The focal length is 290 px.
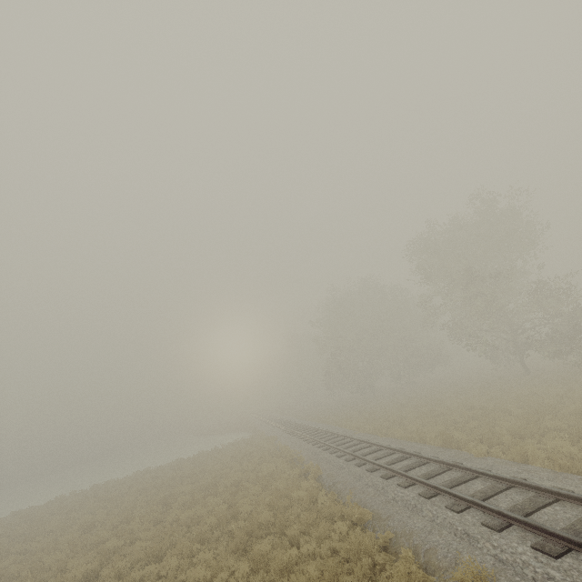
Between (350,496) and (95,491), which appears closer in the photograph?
(350,496)

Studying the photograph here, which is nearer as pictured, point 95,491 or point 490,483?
point 490,483

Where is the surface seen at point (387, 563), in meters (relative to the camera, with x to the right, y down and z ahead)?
(2.39, 6.72, 7.18)

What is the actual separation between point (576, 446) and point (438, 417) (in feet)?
33.9

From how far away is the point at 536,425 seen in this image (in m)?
13.3

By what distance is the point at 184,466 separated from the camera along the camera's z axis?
2614 centimetres

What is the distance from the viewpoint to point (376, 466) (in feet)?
40.9

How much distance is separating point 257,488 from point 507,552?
11.5 metres

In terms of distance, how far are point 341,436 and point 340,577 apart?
13.8m

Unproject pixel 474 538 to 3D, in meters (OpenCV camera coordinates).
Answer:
(4.16, 5.63, 6.61)

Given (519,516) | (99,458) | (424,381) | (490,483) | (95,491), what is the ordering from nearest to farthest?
(519,516) → (490,483) → (95,491) → (424,381) → (99,458)

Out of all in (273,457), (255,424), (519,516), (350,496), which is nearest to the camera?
(519,516)

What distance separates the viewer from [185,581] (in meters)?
9.06

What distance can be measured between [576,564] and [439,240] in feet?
92.0

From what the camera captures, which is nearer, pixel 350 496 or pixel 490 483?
pixel 490 483

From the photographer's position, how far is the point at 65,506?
22.1 meters
